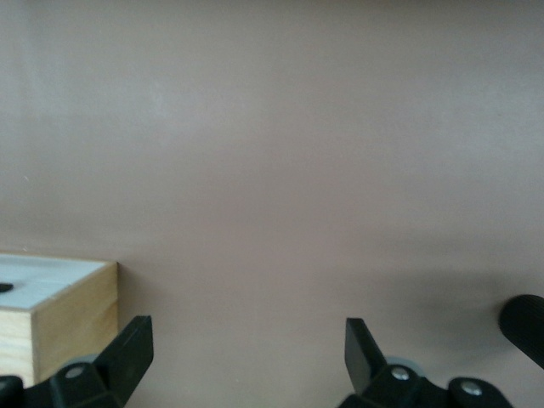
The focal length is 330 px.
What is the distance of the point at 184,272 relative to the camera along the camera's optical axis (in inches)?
23.99

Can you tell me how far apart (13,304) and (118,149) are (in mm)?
284

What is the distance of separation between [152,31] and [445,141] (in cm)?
52.3

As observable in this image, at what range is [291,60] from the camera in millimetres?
539

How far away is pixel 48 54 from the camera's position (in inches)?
22.07

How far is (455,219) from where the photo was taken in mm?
566

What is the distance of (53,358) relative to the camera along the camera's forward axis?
45.7 cm

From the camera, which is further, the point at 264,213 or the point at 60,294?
the point at 264,213

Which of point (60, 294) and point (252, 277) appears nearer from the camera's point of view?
point (60, 294)

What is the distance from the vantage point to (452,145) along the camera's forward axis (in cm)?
54.6

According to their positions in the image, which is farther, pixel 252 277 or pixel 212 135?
pixel 252 277

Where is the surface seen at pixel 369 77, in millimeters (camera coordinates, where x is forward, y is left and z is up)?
(537, -156, 209)

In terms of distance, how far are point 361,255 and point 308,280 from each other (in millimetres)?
106

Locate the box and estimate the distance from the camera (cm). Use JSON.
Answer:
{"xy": [59, 306], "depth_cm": 46.1}

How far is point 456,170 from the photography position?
55.2 cm

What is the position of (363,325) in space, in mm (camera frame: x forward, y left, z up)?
(150, -41, -55)

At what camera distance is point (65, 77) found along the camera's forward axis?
565 mm

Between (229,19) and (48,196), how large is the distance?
45.2 cm
